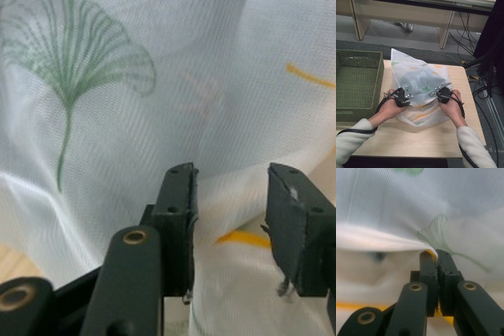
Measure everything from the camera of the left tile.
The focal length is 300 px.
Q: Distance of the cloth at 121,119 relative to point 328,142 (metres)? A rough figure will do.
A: Around 0.10 metres.
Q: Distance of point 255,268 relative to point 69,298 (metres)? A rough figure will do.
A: Around 0.09 metres.
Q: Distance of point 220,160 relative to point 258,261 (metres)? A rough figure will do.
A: Around 0.05 metres.
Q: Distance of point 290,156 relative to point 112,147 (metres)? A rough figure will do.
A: Around 0.09 metres.
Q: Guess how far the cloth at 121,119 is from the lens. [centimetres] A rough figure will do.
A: It's about 16 centimetres away.
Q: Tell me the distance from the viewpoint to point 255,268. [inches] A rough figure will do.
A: 5 inches, roughly.
